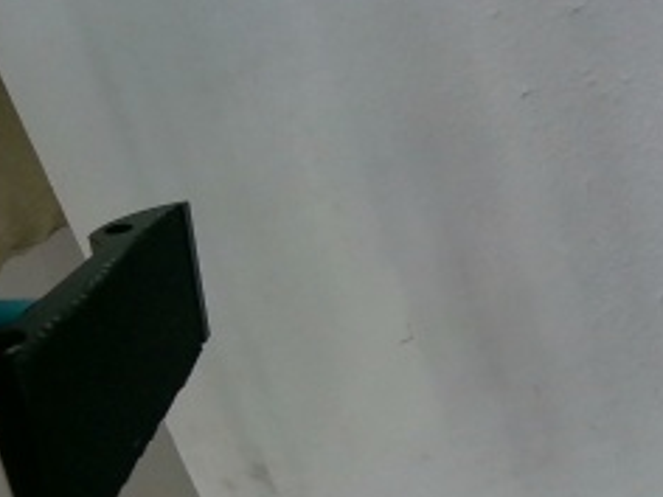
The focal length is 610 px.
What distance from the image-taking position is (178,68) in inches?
8.53

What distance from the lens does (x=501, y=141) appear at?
0.21 meters

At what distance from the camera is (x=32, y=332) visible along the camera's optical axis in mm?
69

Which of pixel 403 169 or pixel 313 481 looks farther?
pixel 313 481

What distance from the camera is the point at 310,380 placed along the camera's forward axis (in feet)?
0.77

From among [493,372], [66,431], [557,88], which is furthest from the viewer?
[493,372]

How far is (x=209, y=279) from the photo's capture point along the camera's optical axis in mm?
231

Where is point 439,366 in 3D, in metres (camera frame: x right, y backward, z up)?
(0.041, -0.228, -0.044)

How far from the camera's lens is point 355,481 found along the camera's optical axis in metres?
0.24

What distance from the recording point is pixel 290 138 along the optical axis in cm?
21.7

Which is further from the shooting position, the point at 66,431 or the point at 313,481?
the point at 313,481

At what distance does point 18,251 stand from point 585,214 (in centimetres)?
34.4

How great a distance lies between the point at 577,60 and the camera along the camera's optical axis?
0.20m

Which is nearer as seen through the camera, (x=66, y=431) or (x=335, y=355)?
(x=66, y=431)

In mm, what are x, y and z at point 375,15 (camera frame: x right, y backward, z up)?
(15, -205, 79)

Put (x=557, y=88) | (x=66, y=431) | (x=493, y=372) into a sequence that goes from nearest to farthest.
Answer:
1. (x=66, y=431)
2. (x=557, y=88)
3. (x=493, y=372)

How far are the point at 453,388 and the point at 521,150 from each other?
0.09 meters

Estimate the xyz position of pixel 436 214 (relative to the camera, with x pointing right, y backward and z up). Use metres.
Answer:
(0.038, -0.216, 0.012)

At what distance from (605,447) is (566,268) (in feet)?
0.24

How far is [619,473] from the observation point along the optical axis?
0.23 meters

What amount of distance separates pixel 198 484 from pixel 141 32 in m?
0.17

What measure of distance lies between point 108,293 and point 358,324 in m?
0.15

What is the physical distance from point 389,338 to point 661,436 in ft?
0.37
